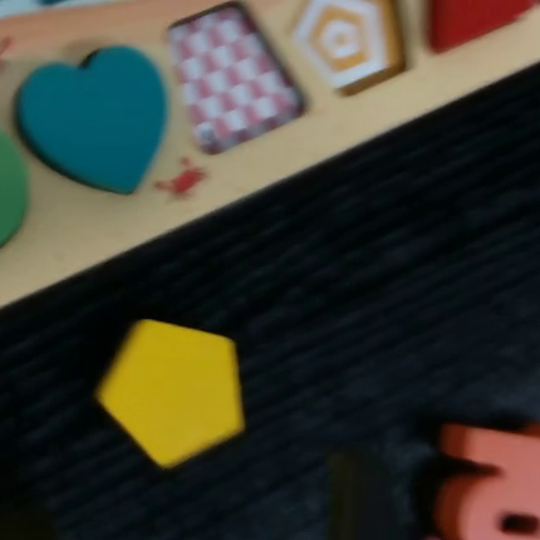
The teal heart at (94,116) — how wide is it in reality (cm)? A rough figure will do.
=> 3 cm
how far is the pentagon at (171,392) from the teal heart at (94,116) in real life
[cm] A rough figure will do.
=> 7 cm
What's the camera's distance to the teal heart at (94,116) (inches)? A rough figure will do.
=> 7 in
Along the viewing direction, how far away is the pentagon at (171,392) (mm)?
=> 185 mm
